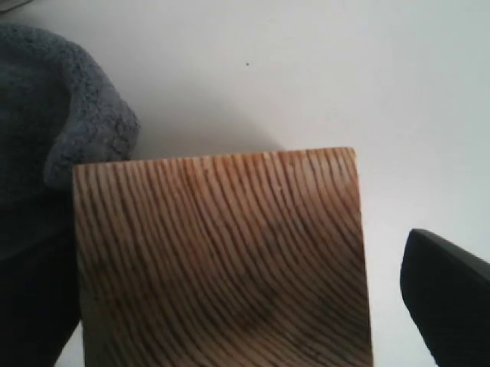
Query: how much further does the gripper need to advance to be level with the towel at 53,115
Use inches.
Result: approximately 1.9 inches
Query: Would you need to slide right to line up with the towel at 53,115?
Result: no
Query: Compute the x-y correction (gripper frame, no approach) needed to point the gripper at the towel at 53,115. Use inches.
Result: left: 3.0 inches; up: 1.6 inches
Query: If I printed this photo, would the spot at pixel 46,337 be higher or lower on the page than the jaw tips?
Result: lower
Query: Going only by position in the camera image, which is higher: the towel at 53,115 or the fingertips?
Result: the towel at 53,115
